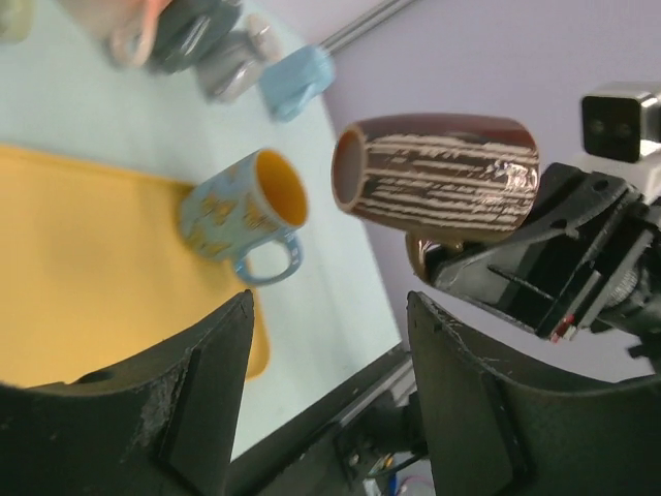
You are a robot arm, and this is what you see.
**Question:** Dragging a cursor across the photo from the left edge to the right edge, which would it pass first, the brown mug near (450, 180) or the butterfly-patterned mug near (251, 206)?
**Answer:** the butterfly-patterned mug

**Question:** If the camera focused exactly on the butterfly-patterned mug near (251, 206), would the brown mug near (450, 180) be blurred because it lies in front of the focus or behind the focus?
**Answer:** in front of the focus

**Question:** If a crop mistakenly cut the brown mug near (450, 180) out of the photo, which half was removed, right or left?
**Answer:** right

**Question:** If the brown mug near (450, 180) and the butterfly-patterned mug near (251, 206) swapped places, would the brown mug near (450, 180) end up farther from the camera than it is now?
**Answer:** yes

